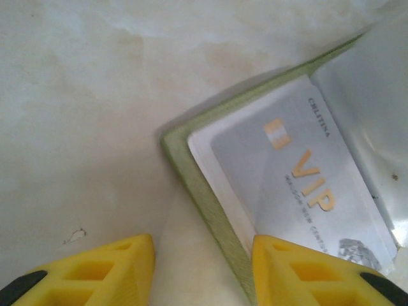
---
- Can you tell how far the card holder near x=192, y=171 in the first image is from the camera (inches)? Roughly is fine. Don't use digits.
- four inches
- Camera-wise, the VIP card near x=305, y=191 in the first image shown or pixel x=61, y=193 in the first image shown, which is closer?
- pixel x=61, y=193 in the first image shown
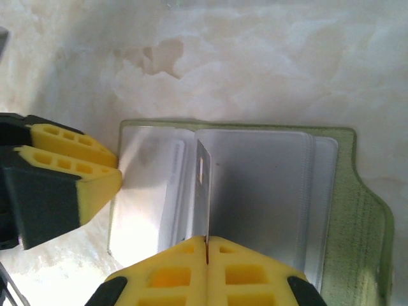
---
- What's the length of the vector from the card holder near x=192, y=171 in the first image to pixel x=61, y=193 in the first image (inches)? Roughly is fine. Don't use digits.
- two inches
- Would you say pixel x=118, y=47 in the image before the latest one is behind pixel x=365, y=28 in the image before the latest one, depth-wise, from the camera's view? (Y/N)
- N
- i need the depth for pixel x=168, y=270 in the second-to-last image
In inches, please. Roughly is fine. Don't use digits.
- four inches
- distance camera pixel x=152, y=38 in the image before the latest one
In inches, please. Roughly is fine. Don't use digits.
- four inches
